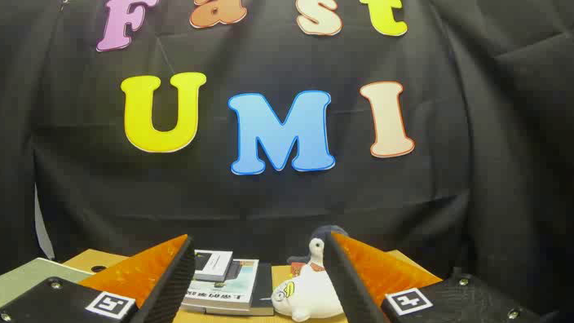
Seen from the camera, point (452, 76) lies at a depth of 33.9in.
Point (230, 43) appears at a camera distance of 34.5in.
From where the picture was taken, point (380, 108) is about 35.0in away.
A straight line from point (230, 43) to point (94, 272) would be 40.6in long.
